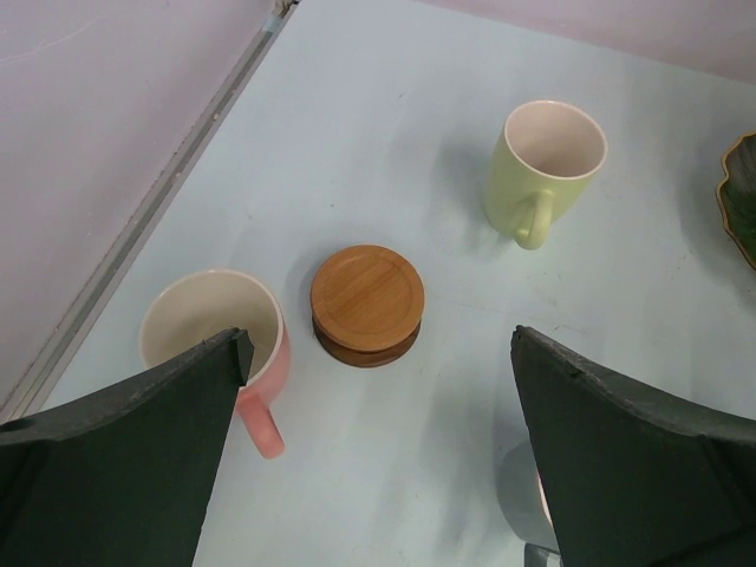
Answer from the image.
Carrying the pink mug @ (210, 301) to the yellow-green mug @ (549, 152) means a horizontal move to the right in the frame.
the on-screen vertical direction for getting the pink mug @ (210, 301) to the yellow-green mug @ (549, 152) is up
